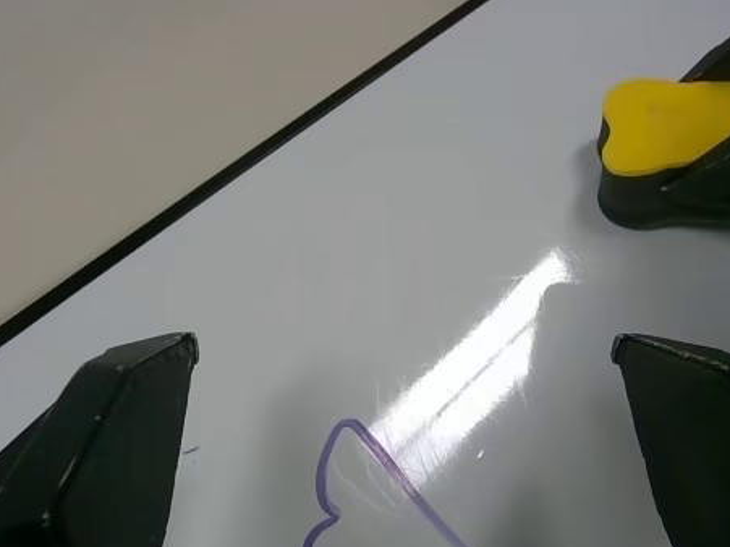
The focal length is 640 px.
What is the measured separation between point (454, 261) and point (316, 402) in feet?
0.178

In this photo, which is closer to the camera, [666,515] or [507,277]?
[666,515]

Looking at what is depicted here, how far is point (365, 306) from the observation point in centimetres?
16.6

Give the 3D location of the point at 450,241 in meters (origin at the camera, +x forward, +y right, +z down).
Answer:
(0.178, 0.024, -0.009)

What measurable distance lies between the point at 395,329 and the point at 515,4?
0.133m

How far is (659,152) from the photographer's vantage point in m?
0.160

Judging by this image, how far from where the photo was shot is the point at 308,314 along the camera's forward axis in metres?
0.163

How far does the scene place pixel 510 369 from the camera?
156 millimetres

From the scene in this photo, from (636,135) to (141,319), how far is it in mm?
132

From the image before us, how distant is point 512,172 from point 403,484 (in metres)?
0.097

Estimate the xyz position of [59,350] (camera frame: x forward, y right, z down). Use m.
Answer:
(0.148, -0.072, 0.018)

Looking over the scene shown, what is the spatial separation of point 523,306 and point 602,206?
0.116 ft

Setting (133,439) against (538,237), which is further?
(538,237)

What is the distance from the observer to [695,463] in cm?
8.2

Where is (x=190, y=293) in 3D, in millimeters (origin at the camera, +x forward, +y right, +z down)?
(161, -44, 5)

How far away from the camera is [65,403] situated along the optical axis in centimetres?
7.1

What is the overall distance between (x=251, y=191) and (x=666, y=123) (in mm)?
110

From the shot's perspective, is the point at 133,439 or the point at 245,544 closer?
the point at 133,439

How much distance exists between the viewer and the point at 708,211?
161 mm

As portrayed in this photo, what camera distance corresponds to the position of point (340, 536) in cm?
13.5

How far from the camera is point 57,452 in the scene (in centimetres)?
6.4
